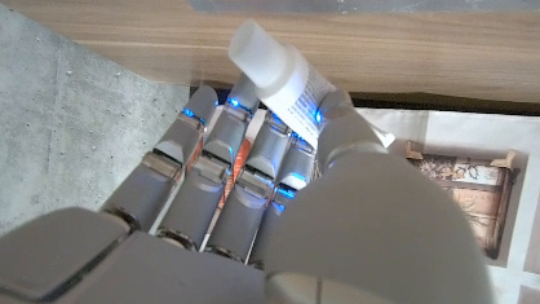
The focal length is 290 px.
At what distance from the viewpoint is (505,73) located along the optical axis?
0.303 meters

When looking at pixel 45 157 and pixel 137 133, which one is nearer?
pixel 45 157

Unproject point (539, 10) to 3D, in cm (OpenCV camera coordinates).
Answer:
(17.6, -8.4, 20.5)

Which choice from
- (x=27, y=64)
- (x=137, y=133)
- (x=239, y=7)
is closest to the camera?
(x=239, y=7)

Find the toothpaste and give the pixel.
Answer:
(280, 73)

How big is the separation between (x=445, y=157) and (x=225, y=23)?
0.312m

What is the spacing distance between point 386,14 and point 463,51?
0.092 m

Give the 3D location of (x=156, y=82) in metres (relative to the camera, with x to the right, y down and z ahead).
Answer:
(-0.218, -0.121, 0.556)

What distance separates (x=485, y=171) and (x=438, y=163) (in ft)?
0.187

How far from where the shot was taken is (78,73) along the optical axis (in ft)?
1.308

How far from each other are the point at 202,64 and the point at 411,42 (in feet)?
0.835

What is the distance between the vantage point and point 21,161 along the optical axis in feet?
1.081

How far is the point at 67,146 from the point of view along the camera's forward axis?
389mm

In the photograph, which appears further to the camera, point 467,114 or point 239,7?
point 467,114

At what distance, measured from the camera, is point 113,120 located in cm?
47.0

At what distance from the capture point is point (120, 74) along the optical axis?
47.7 centimetres

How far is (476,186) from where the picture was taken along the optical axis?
38.0 centimetres

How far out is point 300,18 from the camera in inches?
9.94
